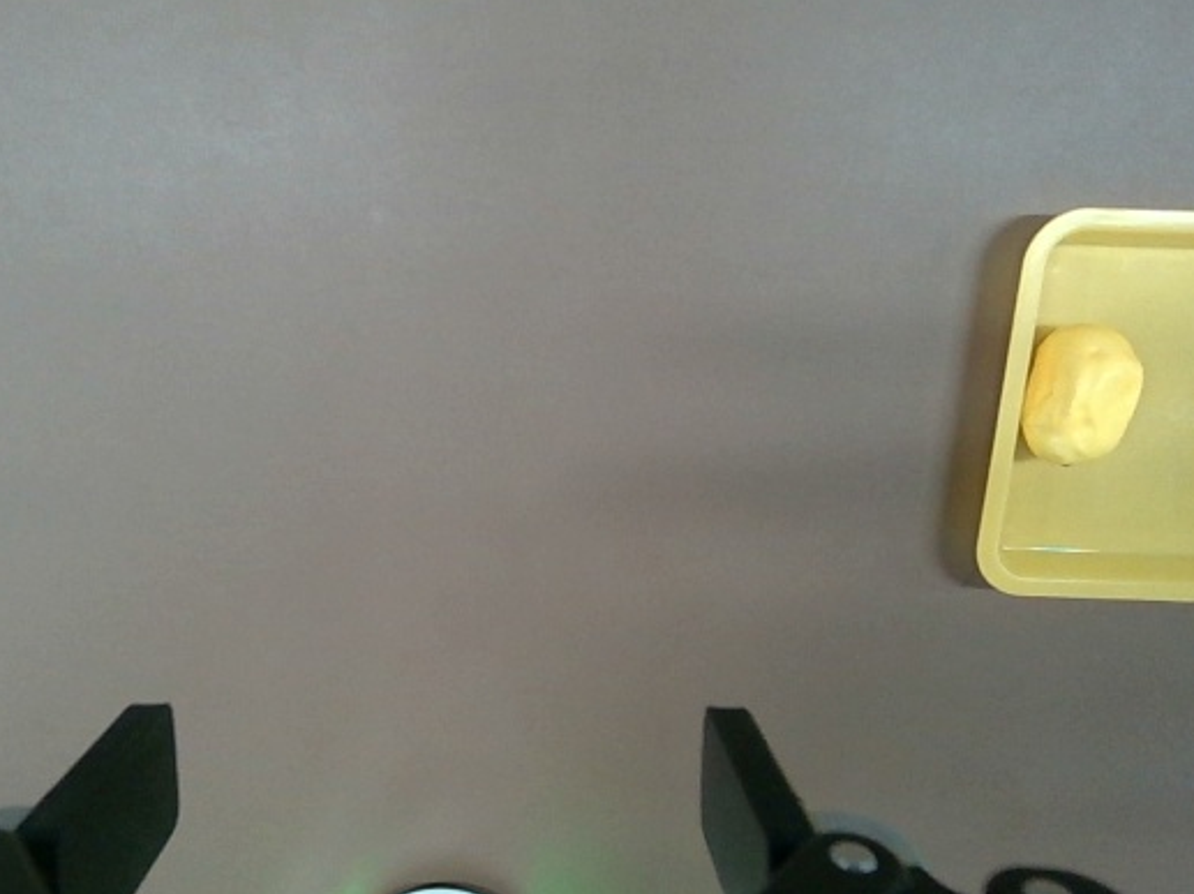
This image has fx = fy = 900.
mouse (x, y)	No mouse visible.
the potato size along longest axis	89 mm.
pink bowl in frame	No.
